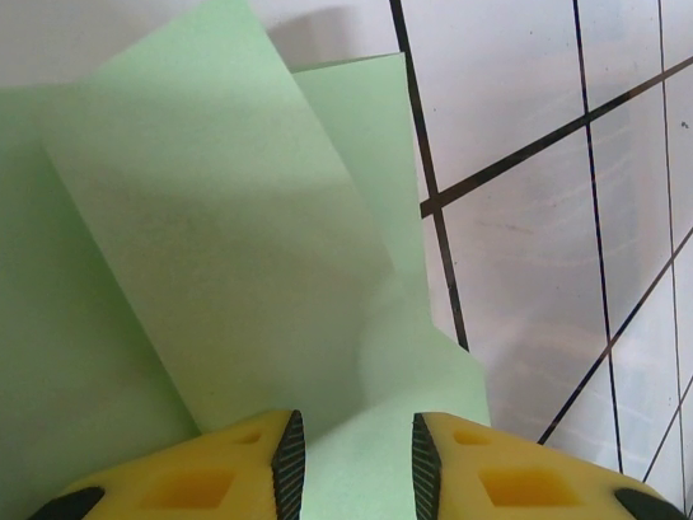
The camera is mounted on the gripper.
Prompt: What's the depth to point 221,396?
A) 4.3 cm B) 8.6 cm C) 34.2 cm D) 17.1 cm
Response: B)

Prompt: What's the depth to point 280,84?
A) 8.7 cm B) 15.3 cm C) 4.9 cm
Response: A)

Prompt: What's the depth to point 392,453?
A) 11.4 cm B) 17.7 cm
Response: A)

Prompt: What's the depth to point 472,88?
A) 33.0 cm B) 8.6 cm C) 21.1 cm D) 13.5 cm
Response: D)

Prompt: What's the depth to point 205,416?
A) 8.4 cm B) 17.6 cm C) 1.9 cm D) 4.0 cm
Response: A)

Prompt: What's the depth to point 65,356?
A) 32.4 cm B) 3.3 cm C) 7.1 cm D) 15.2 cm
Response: C)

